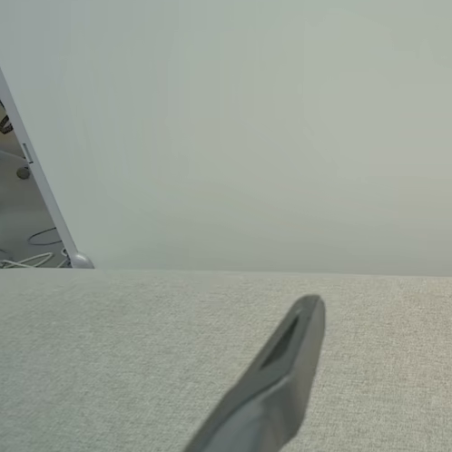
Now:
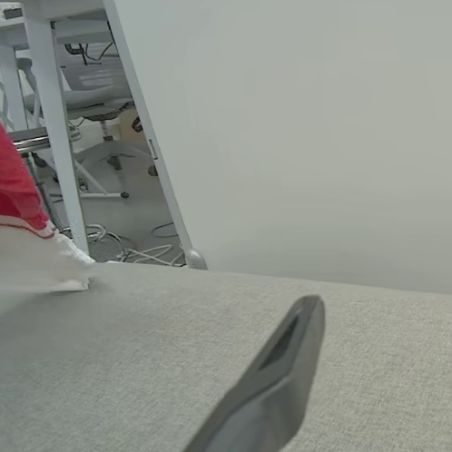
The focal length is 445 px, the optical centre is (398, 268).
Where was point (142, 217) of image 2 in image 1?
[15, 225]
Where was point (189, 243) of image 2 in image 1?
[74, 248]
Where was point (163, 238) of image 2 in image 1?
[43, 245]
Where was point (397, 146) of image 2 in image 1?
[276, 143]
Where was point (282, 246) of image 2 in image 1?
[175, 242]
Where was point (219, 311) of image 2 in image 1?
[112, 301]
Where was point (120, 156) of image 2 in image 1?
out of view
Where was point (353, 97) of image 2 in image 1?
[231, 98]
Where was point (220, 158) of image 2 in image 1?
[101, 159]
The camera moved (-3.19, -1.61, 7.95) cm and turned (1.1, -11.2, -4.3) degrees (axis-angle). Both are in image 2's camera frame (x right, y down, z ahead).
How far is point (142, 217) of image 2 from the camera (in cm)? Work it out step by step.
Same point in image 1: (15, 225)
Lens distortion: too large to triangulate
Estimated depth ≈ 191.2 cm
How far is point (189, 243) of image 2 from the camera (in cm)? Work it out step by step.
Same point in image 1: (74, 248)
Lens distortion: too large to triangulate
Estimated depth ≈ 86.4 cm
